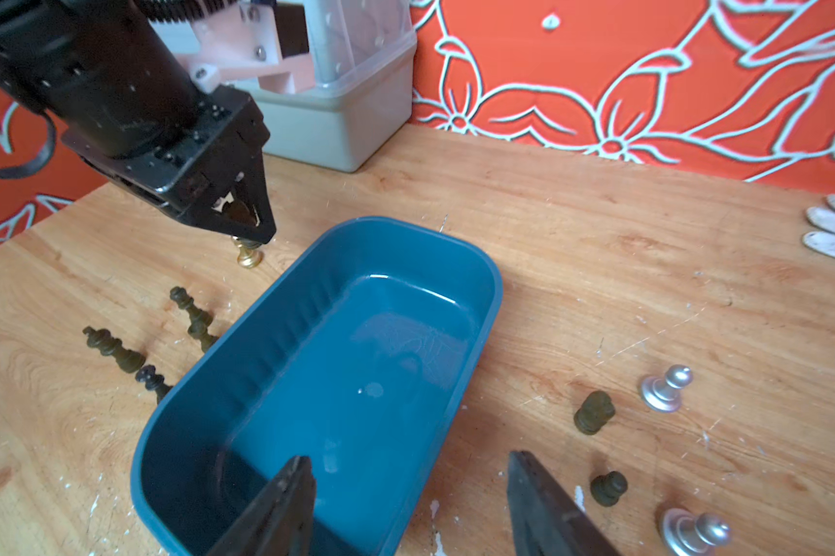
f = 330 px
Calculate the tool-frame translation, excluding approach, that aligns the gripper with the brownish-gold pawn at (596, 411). Right 4.8 in and down 3.1 in.
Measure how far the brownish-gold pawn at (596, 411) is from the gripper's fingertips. Approx. 6.8 in.
